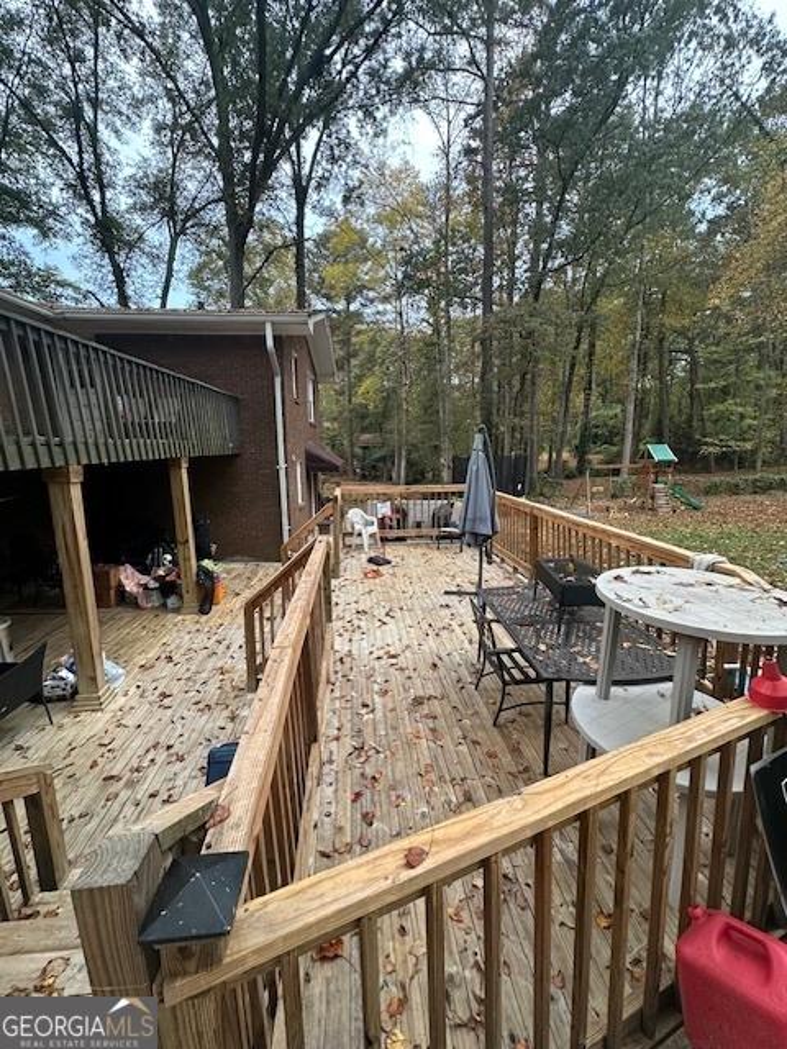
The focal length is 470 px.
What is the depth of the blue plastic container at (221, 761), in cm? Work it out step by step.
Opposite edges: (225, 742), (211, 785)
Actual size ≈ 26.4 cm
Apparent size = √((225 − 211)² + (785 − 742)²) = 45 px
Depth = focal length × actual size ÷ apparent size = 470 × 26.4 ÷ 45 = 275.7 cm
